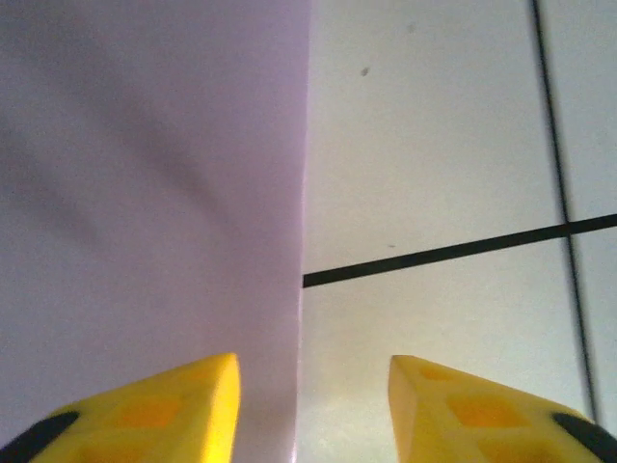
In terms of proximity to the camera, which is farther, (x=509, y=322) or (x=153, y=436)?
(x=509, y=322)

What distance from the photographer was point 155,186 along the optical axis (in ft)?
0.353

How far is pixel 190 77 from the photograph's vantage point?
107mm

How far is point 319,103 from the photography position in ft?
0.364

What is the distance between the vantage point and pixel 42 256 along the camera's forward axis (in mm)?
106

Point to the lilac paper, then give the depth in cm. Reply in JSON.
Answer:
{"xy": [145, 193], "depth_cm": 10.8}

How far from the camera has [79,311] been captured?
107mm

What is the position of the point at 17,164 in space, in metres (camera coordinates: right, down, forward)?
(-0.080, -0.019, 0.104)

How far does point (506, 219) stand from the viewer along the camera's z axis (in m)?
0.117

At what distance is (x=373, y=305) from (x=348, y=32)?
81 millimetres

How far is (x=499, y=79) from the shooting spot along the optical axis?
0.115 meters

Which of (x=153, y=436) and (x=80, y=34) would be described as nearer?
(x=153, y=436)

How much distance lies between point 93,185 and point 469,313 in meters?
0.117

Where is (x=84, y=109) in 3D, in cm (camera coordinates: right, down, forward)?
(-6.2, -3.5, 10.5)

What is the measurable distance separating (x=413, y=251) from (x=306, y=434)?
0.064 meters

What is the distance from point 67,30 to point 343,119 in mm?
80

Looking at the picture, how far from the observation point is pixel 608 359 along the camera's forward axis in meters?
0.122

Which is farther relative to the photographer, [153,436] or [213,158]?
[213,158]
